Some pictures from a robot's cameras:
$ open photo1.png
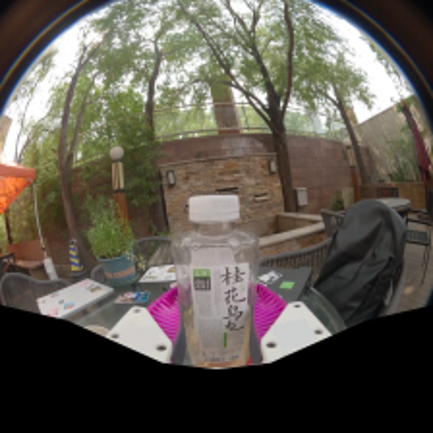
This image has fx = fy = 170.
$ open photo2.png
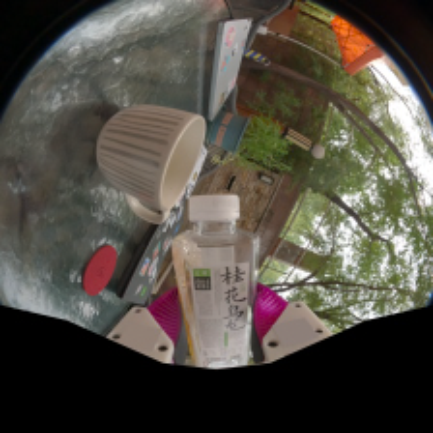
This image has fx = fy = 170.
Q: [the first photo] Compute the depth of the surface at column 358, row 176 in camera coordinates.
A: It's 3.03 meters away.
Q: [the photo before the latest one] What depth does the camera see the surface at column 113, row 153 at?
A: I'd say 2.15 meters.
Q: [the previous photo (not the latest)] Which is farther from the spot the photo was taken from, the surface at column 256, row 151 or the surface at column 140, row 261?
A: The surface at column 256, row 151.
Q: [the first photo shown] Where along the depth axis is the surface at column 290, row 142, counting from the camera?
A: Approximately 3.55 meters.
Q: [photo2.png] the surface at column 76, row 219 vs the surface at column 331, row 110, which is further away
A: The surface at column 331, row 110, I'd say.
